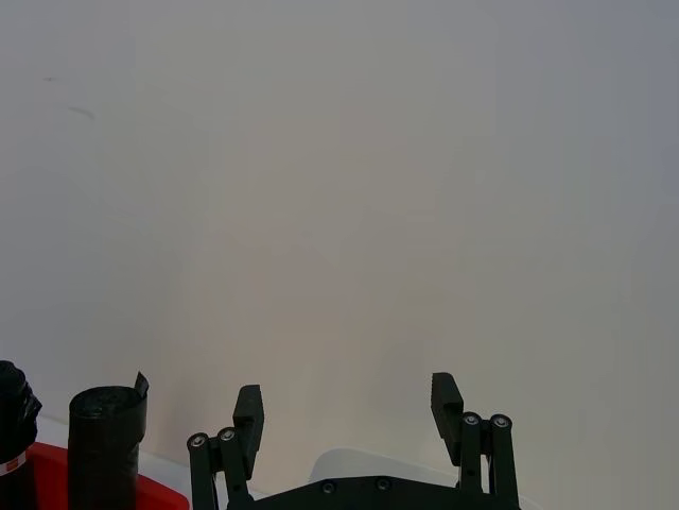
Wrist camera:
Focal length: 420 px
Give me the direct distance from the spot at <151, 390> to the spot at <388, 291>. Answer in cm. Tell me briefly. They're about 27.7 cm apart.
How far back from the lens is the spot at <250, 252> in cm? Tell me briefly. It's 36.9 cm away.
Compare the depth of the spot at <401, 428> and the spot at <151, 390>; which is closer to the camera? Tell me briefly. The spot at <401, 428> is closest.
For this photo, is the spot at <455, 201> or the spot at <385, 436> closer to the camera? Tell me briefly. The nearer one is the spot at <455, 201>.
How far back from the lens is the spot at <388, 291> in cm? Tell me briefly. Maybe 34.6 cm.
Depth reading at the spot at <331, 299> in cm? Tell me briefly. Maybe 36.1 cm.
